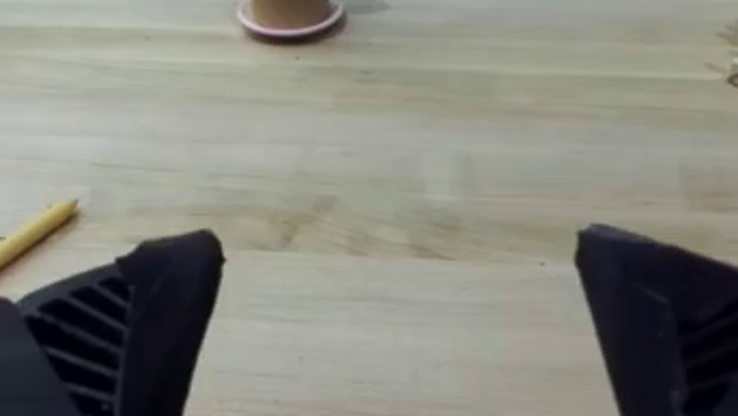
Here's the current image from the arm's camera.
What's the distance to point (300, 337) from the camera position?
[a] 21 centimetres
[b] 36 centimetres
[c] 13 centimetres
b
Let me check the distance from point (300, 337) to point (444, 31).
[a] 177 centimetres
[b] 54 centimetres
[c] 98 centimetres
[d] 30 centimetres
d
How far does point (231, 1) lie from the point of view of this shot?
[a] 36 centimetres
[b] 62 centimetres
b
How far from the camera would you say point (420, 143) is?
[a] 30 centimetres
[b] 47 centimetres
[c] 19 centimetres
b
From where the camera sits, does point (33, 50) lie nearer than point (498, 248)?
[a] Yes
[b] No
b
How far away does point (356, 130) sit from the point where this was shot?
[a] 25 centimetres
[b] 49 centimetres
b
